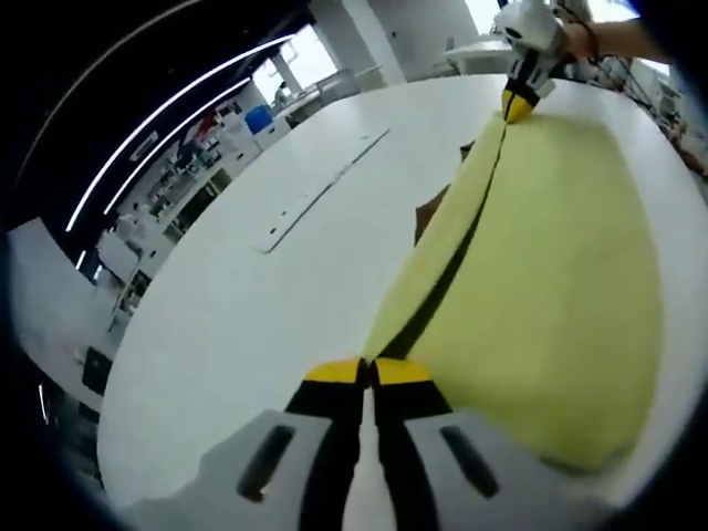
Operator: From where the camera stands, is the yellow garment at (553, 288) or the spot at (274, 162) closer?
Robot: Pretty sure it's the yellow garment at (553, 288).
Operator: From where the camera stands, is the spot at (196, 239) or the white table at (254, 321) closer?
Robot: Pretty sure it's the white table at (254, 321).
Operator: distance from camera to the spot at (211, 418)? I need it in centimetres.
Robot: 15.4 centimetres or so.
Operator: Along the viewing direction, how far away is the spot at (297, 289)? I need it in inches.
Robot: Around 8.4 inches.
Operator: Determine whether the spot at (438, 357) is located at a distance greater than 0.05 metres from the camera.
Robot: Yes.
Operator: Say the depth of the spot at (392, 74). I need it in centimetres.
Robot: Somewhere near 300.6 centimetres.
